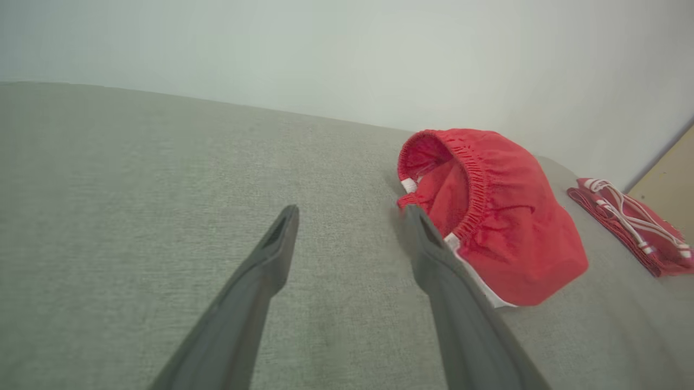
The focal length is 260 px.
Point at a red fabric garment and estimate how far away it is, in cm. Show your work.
Location: (473, 179)
Opposite edges: (419, 132), (565, 284)
Apparent size = √((565 − 419)² + (284 − 132)²) = 211 px
Physical size ≈ 17.6 cm
Distance from the camera = focal length × physical size ÷ apparent size = 260 × 17.6 ÷ 211 = 21.7 cm
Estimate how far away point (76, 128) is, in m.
0.234
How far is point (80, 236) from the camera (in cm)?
15.8
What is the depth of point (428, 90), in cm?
61.9
